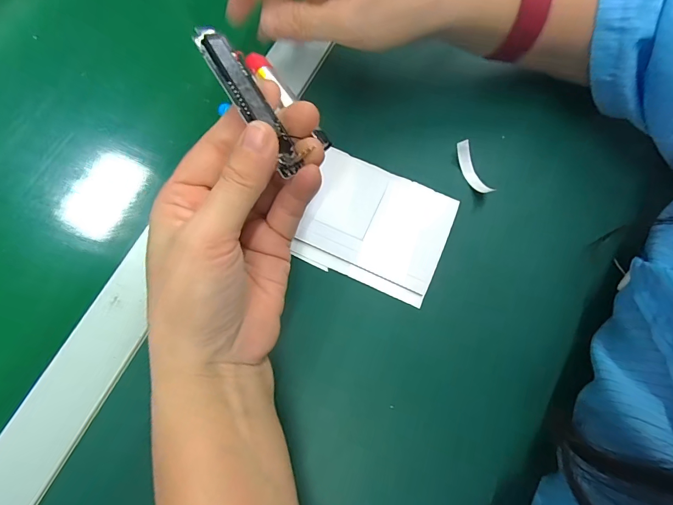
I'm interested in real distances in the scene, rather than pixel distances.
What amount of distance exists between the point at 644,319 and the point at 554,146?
0.14 metres

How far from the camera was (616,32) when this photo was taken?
219 millimetres

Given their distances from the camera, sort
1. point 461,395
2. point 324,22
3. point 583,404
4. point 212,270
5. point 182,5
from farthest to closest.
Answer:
point 182,5
point 461,395
point 324,22
point 583,404
point 212,270

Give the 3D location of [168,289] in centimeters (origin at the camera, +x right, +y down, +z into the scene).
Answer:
(-6.5, 1.4, 14.5)

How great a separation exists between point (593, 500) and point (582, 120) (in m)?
0.24

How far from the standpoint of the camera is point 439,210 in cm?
25.6

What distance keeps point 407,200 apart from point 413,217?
0.041 ft

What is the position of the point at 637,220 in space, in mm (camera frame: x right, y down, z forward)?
(206, -22, 256)

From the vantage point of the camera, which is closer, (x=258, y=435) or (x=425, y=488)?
(x=258, y=435)

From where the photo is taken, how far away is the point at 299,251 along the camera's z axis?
9.51 inches

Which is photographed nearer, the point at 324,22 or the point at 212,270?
the point at 212,270

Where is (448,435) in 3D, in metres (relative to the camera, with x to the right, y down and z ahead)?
(0.072, 0.118, 0.240)

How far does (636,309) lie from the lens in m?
0.19

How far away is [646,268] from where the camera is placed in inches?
7.73

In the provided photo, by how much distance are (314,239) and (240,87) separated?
0.355 feet

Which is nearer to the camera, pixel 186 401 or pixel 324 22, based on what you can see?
pixel 186 401

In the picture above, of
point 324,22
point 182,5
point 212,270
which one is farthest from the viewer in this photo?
point 182,5

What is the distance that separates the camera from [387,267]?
241 mm

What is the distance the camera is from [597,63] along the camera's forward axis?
0.23 meters

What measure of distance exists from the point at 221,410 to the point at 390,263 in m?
0.13

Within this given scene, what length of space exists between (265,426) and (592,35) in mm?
288

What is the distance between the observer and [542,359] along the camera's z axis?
0.26 m

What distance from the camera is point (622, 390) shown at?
17.3cm
